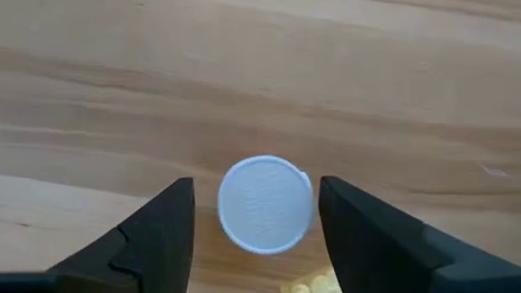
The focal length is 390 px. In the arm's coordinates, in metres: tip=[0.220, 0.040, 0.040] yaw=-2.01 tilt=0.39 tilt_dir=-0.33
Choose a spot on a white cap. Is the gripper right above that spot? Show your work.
White cap: pixel (264, 189)
Spot straight below the gripper: (263, 191)
Offset right in the picture ≈ 0.000 m
Offset up in the picture ≈ 0.001 m
Picture right, in the arm's axes = (cos(yaw), sin(yaw)) = (cos(-2.01), sin(-2.01)) = (-0.425, -0.905)
Picture up, in the arm's axes = (-sin(yaw), cos(yaw)) = (0.905, -0.425)
Move = offset right × picture right + offset up × picture up = 0.000 × (-0.425, -0.905) + 0.001 × (0.905, -0.425) = (0.001, 0.000) m
Goal = tip + move = (0.220, 0.040) + (0.001, 0.000) = (0.221, 0.040) m
Distance to move = √(0.001² + 0.000²) = 0.001 m
Lined up (within 0.02 m)? 0.001 < 0.02, so yes
